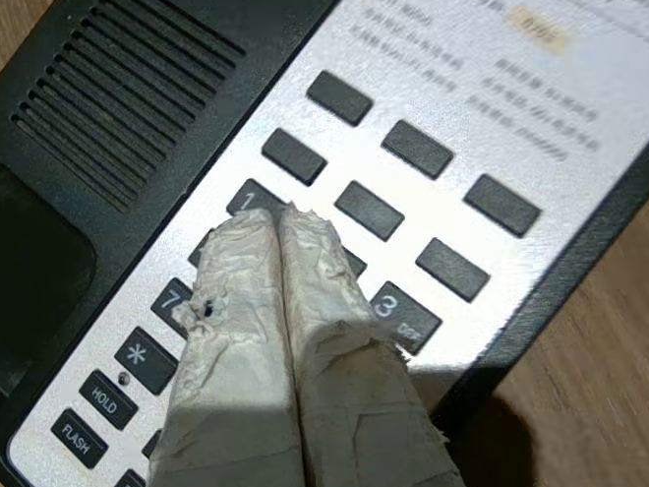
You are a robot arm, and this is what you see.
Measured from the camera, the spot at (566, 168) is 5.8 inches away.
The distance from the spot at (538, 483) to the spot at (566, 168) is 3.5 inches.
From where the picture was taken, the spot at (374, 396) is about 3.2 inches away.
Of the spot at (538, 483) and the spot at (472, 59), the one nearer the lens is the spot at (472, 59).
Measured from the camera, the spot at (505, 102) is 6.0 inches away.
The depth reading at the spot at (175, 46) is 6.5 inches.
